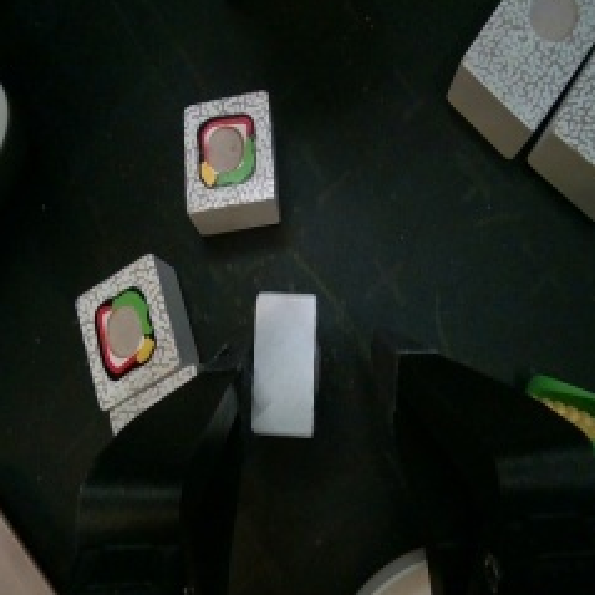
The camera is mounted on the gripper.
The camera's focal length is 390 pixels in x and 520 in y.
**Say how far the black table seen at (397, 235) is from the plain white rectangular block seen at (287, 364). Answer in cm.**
7.3

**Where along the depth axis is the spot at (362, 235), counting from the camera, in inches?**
6.9

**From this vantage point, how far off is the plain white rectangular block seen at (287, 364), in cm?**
13.3

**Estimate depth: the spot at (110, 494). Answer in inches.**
2.7

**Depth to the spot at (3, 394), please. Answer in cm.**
17.9

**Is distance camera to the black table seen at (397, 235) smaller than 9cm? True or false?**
false

